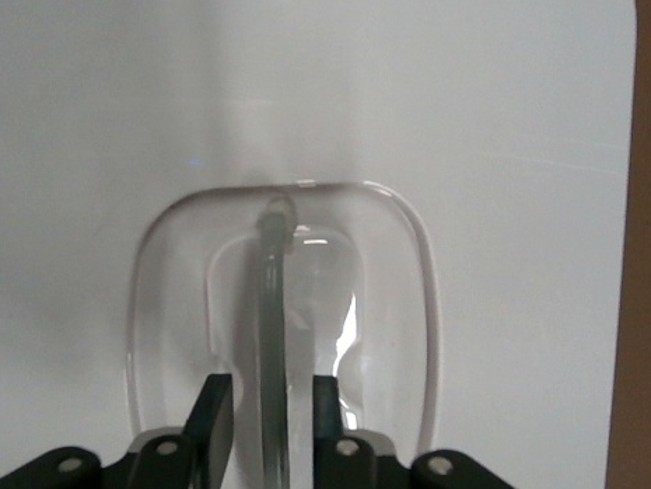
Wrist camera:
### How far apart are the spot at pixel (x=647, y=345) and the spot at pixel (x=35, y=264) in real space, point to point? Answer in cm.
38.5 cm

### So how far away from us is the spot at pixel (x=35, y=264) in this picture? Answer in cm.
15.3 cm

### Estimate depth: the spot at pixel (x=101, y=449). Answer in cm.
16.9 cm

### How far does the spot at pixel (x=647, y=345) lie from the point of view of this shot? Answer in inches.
15.0 in

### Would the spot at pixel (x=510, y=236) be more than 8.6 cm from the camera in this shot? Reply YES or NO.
YES

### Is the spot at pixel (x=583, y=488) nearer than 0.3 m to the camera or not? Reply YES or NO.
YES

